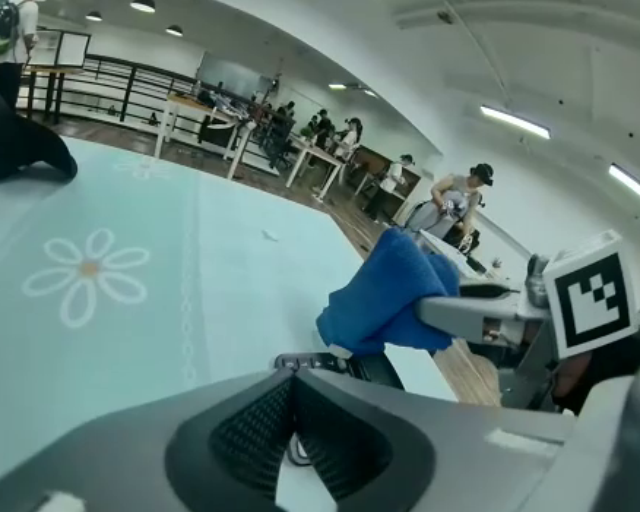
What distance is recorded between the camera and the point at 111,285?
181 millimetres

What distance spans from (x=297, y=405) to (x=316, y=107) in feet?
17.438

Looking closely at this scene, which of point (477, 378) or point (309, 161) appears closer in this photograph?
point (477, 378)

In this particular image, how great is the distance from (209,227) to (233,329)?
212mm

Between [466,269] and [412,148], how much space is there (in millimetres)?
4533

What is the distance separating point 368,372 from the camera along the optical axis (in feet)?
0.807

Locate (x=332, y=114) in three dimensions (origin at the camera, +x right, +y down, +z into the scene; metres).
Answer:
(0.328, -3.149, 4.486)

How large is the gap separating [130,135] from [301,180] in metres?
3.031

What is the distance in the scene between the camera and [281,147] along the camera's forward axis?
3.610 m

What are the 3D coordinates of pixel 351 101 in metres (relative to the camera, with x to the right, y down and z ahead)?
(0.758, -3.427, 4.375)

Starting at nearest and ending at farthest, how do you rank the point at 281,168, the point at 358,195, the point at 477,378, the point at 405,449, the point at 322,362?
the point at 405,449
the point at 322,362
the point at 477,378
the point at 281,168
the point at 358,195

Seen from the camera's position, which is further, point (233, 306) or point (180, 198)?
point (180, 198)

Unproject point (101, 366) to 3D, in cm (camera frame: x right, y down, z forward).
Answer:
(-18.4, 9.5, 12.3)

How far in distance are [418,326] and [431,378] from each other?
0.757 ft

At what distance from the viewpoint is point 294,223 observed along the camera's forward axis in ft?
1.873

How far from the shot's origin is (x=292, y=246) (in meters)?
0.464

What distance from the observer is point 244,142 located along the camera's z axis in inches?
89.12

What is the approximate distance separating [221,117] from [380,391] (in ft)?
8.492

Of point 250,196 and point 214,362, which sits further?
point 250,196

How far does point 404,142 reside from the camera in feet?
16.587

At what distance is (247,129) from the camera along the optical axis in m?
2.142

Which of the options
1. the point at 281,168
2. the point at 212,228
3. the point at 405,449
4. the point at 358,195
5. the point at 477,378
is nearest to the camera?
the point at 405,449

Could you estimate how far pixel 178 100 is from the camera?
1.697 m
